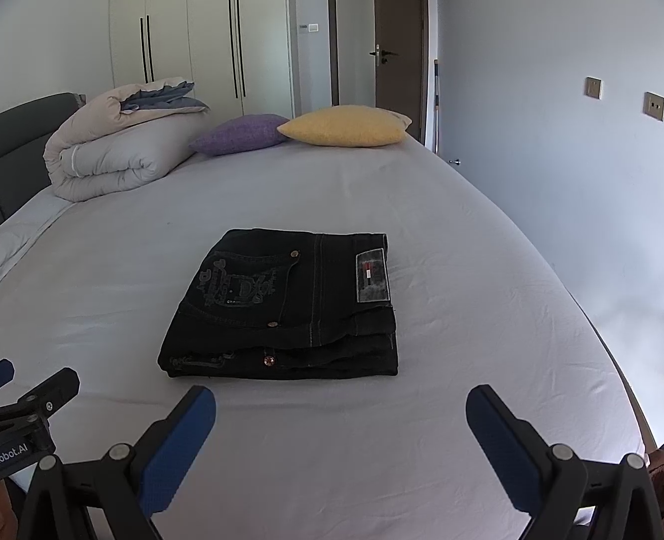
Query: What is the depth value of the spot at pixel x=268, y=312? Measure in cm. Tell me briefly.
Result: The spot at pixel x=268, y=312 has a depth from the camera of 33.0 cm.
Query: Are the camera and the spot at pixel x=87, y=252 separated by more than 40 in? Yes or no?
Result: No
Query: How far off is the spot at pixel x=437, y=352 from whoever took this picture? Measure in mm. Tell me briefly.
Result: Relative to the camera, the spot at pixel x=437, y=352 sits at a depth of 293 mm.
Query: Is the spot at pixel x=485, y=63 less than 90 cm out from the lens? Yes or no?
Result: No
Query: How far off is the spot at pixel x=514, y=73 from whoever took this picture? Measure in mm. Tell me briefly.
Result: Looking through the camera, the spot at pixel x=514, y=73 is about 1309 mm away.
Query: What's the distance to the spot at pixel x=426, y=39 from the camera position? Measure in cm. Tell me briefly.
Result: The spot at pixel x=426, y=39 is at a depth of 224.2 cm.
